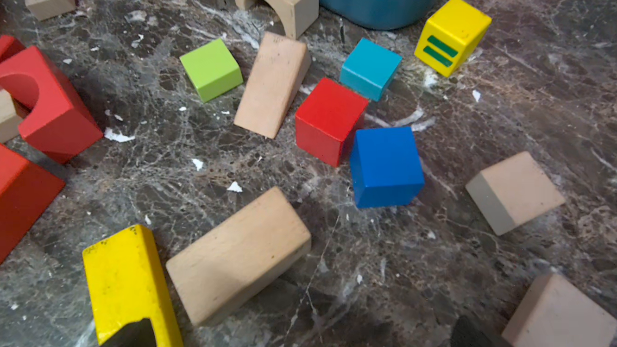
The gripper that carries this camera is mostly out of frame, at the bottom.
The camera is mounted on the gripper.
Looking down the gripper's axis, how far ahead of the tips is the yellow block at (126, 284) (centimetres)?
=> 4.4 centimetres
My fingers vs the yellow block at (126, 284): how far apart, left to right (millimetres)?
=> 82 millimetres to the left
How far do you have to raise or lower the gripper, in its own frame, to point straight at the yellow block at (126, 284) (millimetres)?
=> 26 millimetres down
